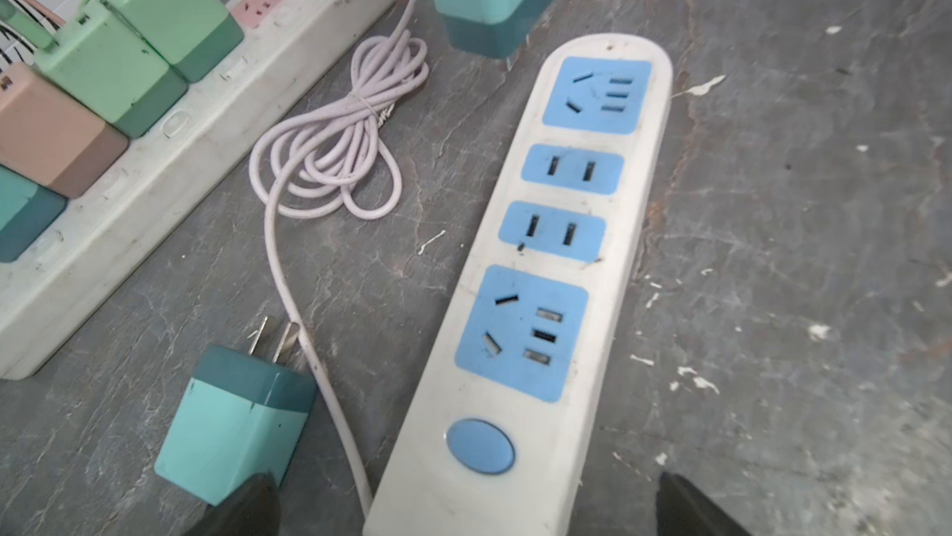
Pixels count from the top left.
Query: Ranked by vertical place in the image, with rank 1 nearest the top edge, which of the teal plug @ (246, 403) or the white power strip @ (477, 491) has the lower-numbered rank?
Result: the teal plug
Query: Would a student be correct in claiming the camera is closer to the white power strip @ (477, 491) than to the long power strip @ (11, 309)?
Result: yes
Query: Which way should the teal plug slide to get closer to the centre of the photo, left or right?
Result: right
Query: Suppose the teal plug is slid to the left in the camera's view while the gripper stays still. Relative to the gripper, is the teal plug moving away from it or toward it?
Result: away from it
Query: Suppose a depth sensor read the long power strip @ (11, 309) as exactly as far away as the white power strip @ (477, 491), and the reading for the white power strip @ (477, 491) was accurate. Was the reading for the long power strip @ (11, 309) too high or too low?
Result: too low
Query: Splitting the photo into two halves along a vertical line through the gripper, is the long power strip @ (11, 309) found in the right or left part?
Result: left
